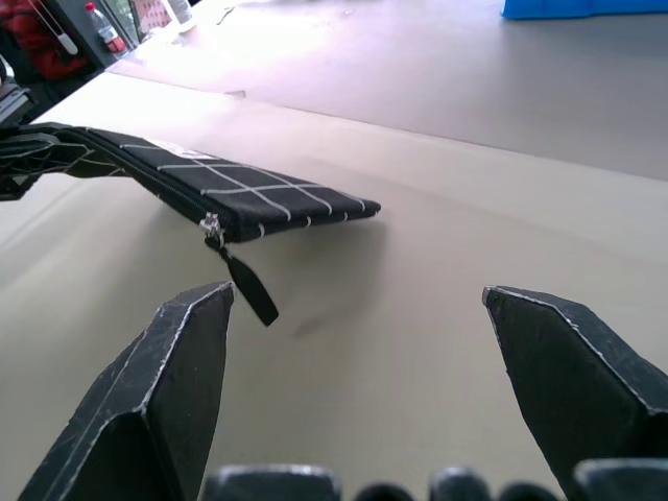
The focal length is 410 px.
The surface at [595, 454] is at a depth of 6 cm.
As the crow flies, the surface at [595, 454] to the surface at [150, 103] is 56 cm.
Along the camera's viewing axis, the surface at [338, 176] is 30 cm out.
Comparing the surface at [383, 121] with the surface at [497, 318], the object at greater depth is the surface at [383, 121].
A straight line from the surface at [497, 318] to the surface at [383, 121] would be 26 cm long.
